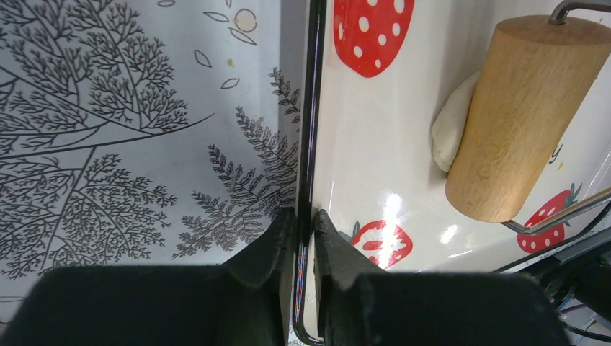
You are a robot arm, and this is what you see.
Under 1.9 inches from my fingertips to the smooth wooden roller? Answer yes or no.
No.

